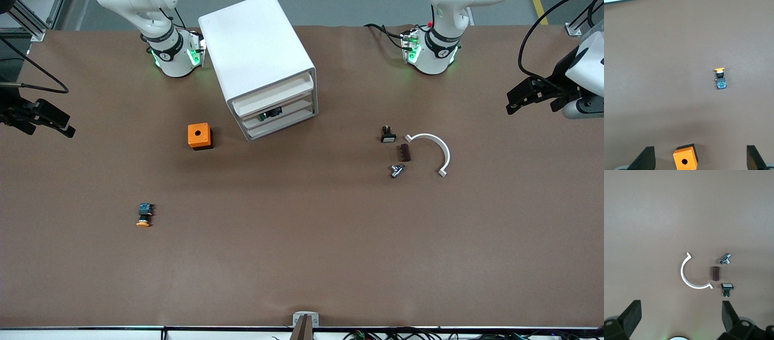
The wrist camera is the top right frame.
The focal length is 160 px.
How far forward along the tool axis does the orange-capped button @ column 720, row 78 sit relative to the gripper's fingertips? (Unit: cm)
43 centimetres.

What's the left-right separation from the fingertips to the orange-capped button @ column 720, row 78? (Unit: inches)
Right: 2 inches.

